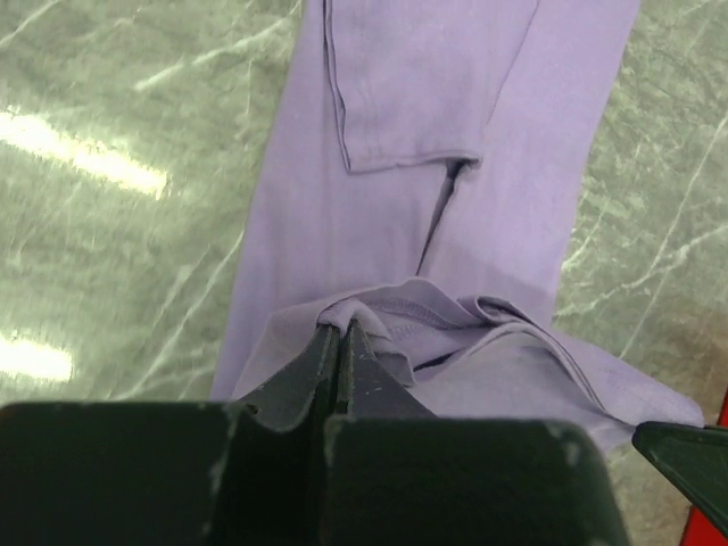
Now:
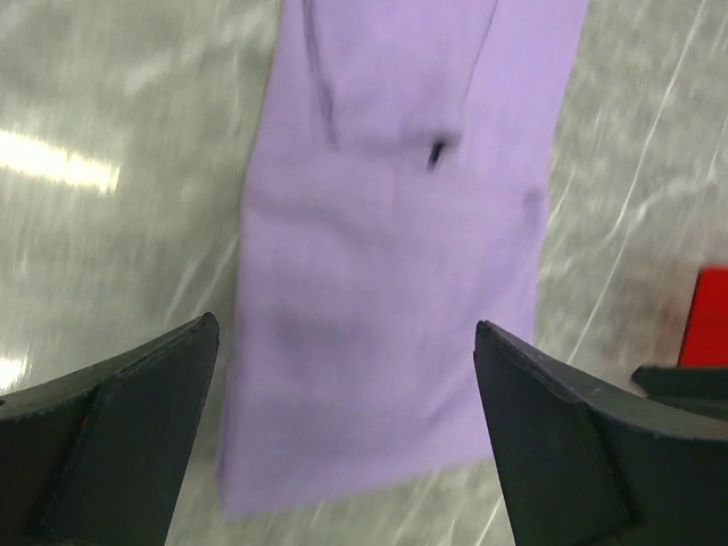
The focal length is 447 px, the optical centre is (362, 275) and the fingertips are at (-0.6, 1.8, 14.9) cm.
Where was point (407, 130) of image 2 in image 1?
[422, 149]
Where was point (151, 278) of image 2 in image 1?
[145, 276]
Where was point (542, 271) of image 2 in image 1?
[564, 304]
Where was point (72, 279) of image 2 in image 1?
[65, 270]
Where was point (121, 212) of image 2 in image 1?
[120, 208]
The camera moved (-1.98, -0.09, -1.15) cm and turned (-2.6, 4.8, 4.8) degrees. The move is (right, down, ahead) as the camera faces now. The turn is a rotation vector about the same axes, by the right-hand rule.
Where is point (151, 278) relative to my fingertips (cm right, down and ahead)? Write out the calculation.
In image 1: (145, 276)
Lens distortion: small
With the camera's turn undone = (145, 276) rotated by (2.6, -4.8, -4.8) degrees = (97, 276)
Disparity in x = 97 - 151 = -54 px
Pixels from centre = 97 - 362 = -265 px
Depth = (focal length * move right - pixels from centre * move ahead) / disparity = (447 * (-1.98) - (-265) * (-1.15)) / (-54) = (-885.06 - 304.75) / (-54) = -1189.81 / (-54) = 22.0 cm
Right of the camera = (x - centre x) * depth / focal length = (151 - 362) * 22.0 / 447 = -10.4 cm
Down from the camera = (y - centre y) * depth / focal length = (278 - 275) * 22.0 / 447 = 0.1 cm
From the fingertips = (right, down, depth) - fingertips = (-10.4, 0.1, 22.0) - (-0.6, 1.8, 14.9) = (-9.8, -1.7, 7.1) cm
Is that point where the fingertips would close? no
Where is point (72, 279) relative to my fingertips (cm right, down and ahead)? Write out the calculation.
In image 1: (65, 270)
Lens distortion: small
With the camera's turn undone = (65, 270) rotated by (2.6, -4.8, -4.8) degrees = (7, 277)
Disparity in x = 7 - 72 = -65 px
Pixels from centre = 7 - 362 = -355 px
Depth = (focal length * move right - pixels from centre * move ahead) / disparity = (447 * (-1.98) - (-355) * (-1.15)) / (-65) = (-885.06 - 408.25) / (-65) = -1293.31 / (-65) = 19.9 cm
Right of the camera ~ -13.1 cm
Down from the camera ~ 0.2 cm
From the fingertips = (right, down, depth) - fingertips = (-13.1, 0.2, 19.9) - (-0.6, 1.8, 14.9) = (-12.5, -1.6, 5.0) cm
Is that point where the fingertips would close? no
